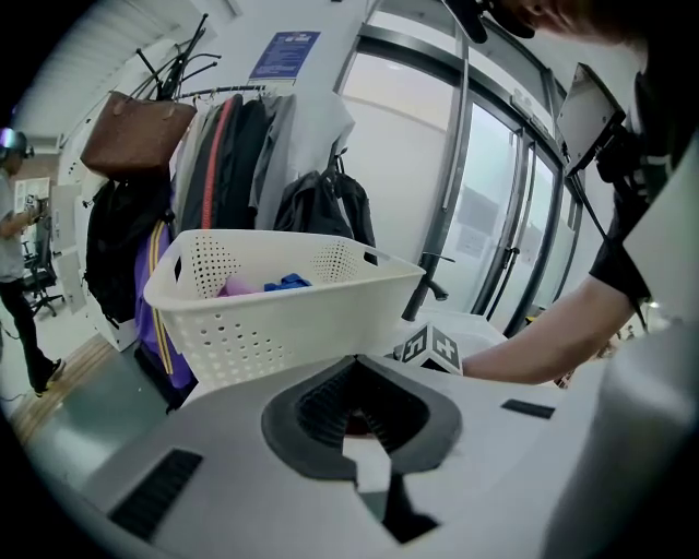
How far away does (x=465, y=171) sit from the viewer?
0.994 metres

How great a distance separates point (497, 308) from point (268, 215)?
2.135m

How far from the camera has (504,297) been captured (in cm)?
138.1

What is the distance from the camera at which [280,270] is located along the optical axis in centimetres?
34.6

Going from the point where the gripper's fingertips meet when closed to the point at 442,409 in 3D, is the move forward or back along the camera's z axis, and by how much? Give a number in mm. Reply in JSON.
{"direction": "back", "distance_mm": 61}

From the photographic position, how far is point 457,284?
130.7cm

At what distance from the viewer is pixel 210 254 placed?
23.5 centimetres

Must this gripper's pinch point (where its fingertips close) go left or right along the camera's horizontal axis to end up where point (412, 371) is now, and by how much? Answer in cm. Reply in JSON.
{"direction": "right", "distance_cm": 2.6}

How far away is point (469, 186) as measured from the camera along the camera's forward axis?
3.385 feet

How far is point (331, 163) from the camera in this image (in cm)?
60.3

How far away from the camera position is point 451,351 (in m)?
0.192

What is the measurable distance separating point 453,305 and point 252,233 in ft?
5.314

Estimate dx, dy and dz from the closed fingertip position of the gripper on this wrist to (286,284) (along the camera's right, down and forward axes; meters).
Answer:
(-0.145, -0.037, 0.224)

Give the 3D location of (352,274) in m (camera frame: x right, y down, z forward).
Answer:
(0.001, -0.005, 0.420)

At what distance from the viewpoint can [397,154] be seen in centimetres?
96.3

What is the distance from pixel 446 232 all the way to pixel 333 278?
107.1cm

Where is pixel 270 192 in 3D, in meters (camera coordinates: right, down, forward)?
(-0.247, -0.255, 0.440)

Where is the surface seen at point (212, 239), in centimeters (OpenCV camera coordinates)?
(-24.0, -6.4, 23.1)

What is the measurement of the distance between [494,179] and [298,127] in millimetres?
1517

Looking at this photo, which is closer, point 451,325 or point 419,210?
point 451,325

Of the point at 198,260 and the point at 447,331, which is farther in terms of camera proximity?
the point at 447,331

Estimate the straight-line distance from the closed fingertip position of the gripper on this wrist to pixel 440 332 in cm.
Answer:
15.9

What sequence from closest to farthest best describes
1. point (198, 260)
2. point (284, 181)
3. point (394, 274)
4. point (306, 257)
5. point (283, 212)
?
1. point (198, 260)
2. point (394, 274)
3. point (306, 257)
4. point (284, 181)
5. point (283, 212)

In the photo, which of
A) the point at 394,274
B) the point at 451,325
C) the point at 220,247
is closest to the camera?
the point at 220,247

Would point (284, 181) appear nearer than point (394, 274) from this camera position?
No

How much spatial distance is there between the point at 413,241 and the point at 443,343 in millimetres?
1090

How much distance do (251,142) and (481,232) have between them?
1607 millimetres
